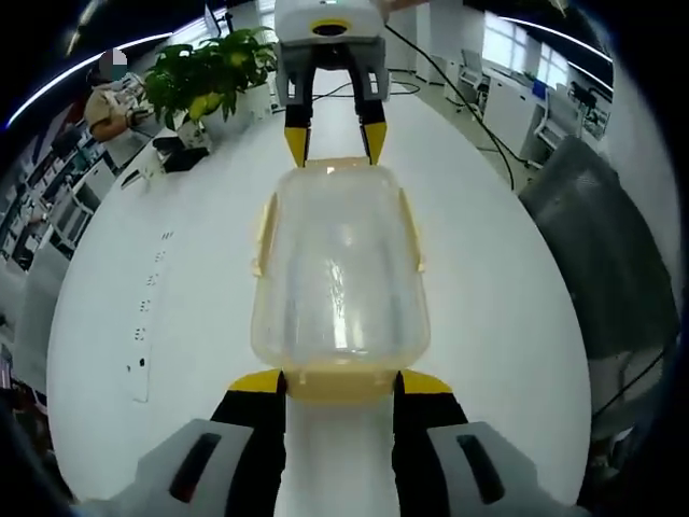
1. depth check: point 343,283 vs point 345,122, which is farther
(A) point 345,122
(B) point 343,283
A
2. From where this photo was taken, how far away is the white tabletop at 162,323?
(A) 216 mm
(B) 144 mm
(C) 96 mm
A
3. So is point 465,203 further from the camera than 100 mm, would you say?
(A) Yes
(B) No
A
4. Is point 169,349 located more distant from the camera compared to point 180,205?
(A) Yes
(B) No
B
5. Which is closest to the camera between point 239,236 and point 387,301?
(A) point 387,301
(B) point 239,236
A
6. How distant is the white tabletop at 162,323 from point 169,349?
(A) 83 mm
(B) 40 mm
B
7. For the log: distance between point 345,122 and point 465,203?
(A) 324 mm
(B) 174 mm
A
